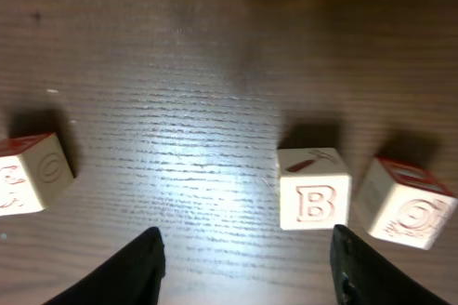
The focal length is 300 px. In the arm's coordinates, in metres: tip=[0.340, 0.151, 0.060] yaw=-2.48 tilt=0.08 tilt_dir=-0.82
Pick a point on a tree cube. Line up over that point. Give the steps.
Tree cube: at (18, 174)
Spot straight below the gripper: (243, 160)
Gap right in the picture ≈ -0.102 m
Gap up in the picture ≈ 0.004 m
Picture right, in the arm's axes = (cos(yaw), sin(yaw)) = (cos(-2.48), sin(-2.48)) = (-0.789, -0.614)
Picture up, in the arm's axes = (-sin(yaw), cos(yaw)) = (0.614, -0.789)
Move = gap right * picture right + gap up * picture up = -0.102 * (-0.789, -0.614) + 0.004 * (0.614, -0.789) = (0.083, 0.059) m
Target = tip + move = (0.340, 0.151) + (0.083, 0.059) = (0.423, 0.210) m
Length of the move = sqrt(0.083^2 + 0.059^2) = 0.102 m
Lined up already (within 0.02 m)? 0.102 >= 0.02, so no
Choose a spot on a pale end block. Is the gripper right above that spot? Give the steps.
Pale end block: at (404, 203)
Spot straight below the gripper: (243, 160)
Gap right in the picture ≈ 0.073 m
Gap up in the picture ≈ -0.007 m
Picture right, in the arm's axes = (cos(yaw), sin(yaw)) = (cos(-2.48), sin(-2.48)) = (-0.789, -0.614)
Picture up, in the arm's axes = (-sin(yaw), cos(yaw)) = (0.614, -0.789)
Move = gap right * picture right + gap up * picture up = 0.073 * (-0.789, -0.614) + (-0.007) * (0.614, -0.789) = (-0.062, -0.039) m
Target = tip + move = (0.340, 0.151) + (-0.062, -0.039) = (0.278, 0.112) m
Length of the move = sqrt((-0.062)^2 + (-0.039)^2) = 0.073 m
Lined up (within 0.02 m)? 0.073 >= 0.02, so no
